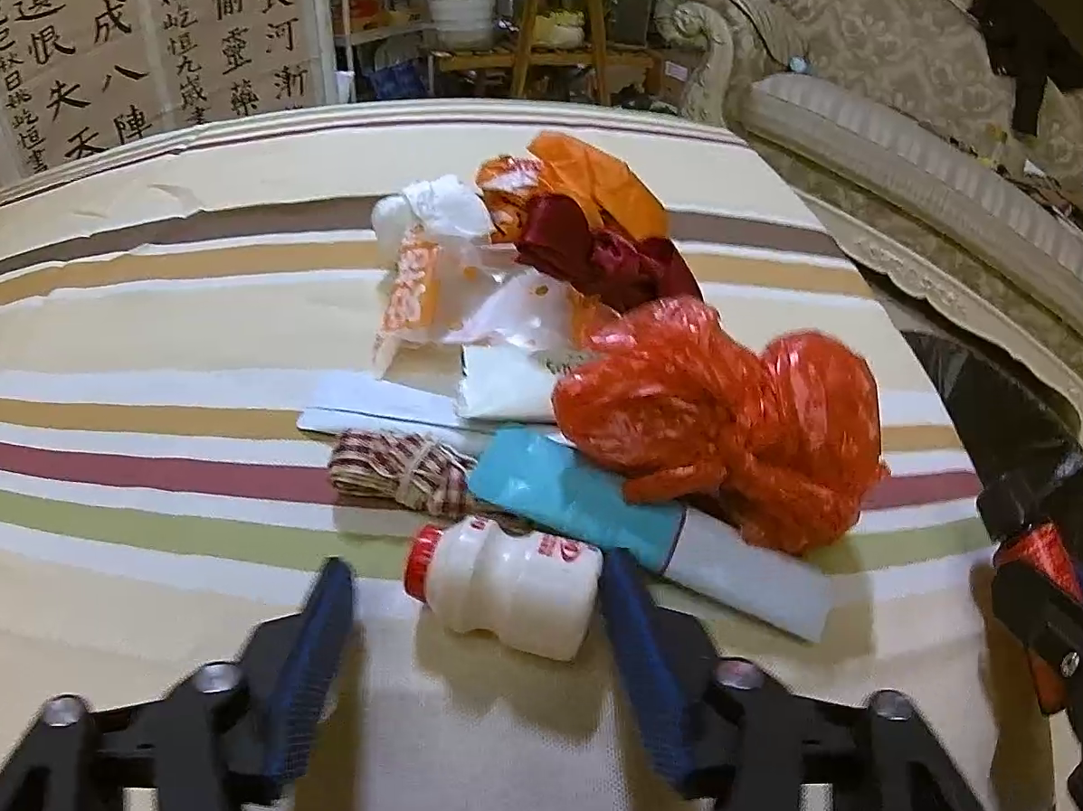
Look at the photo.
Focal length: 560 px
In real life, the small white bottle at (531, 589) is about 40 millimetres long.
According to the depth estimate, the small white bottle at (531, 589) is 106 millimetres from the camera.
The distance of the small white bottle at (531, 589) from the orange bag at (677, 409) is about 49 millimetres.
